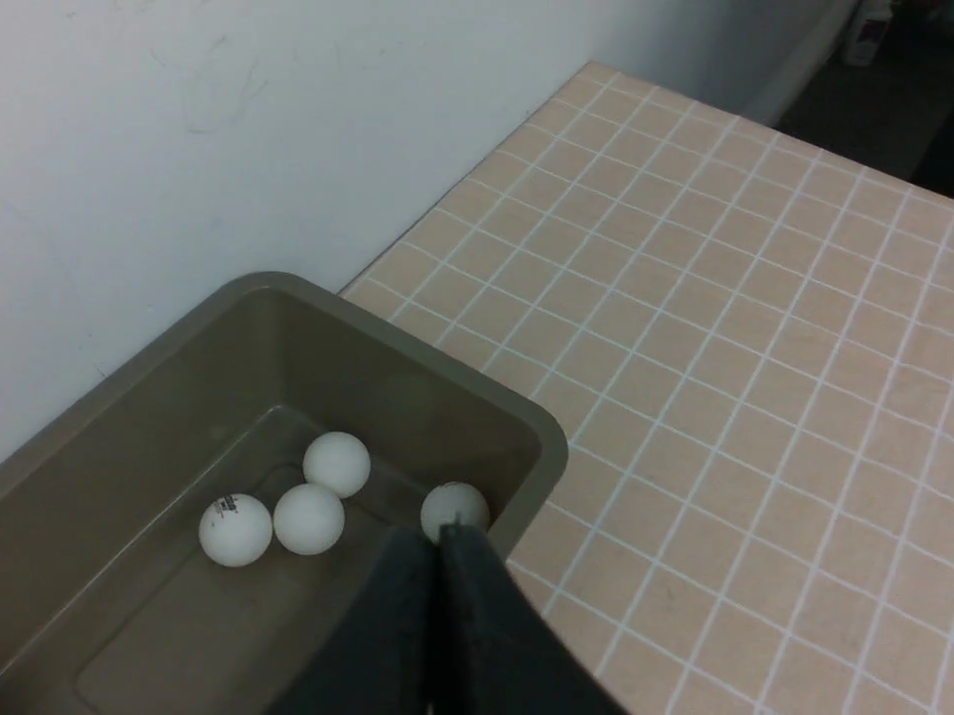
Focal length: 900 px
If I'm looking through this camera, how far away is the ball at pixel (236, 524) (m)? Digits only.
0.493
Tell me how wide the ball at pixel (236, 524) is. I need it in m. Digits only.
0.040
